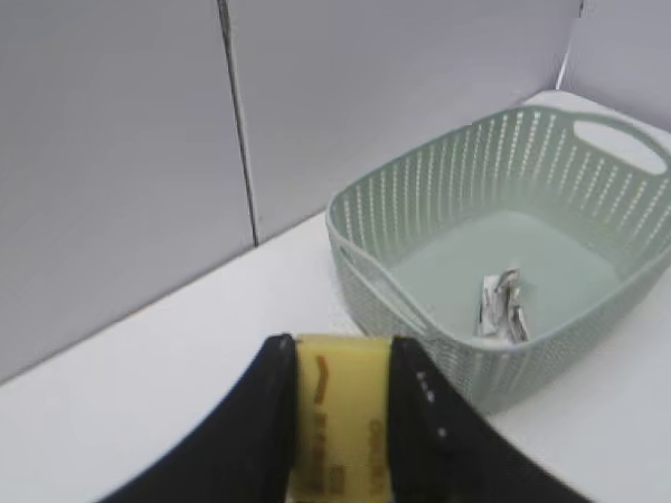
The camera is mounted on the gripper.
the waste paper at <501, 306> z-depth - 35.4 cm
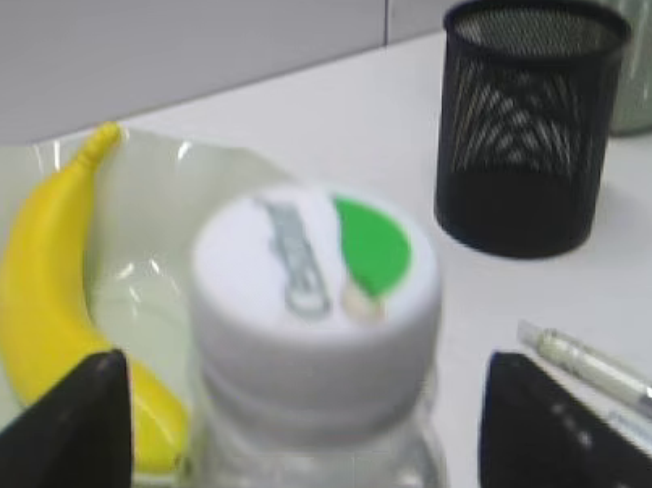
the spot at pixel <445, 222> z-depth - 39.5 cm
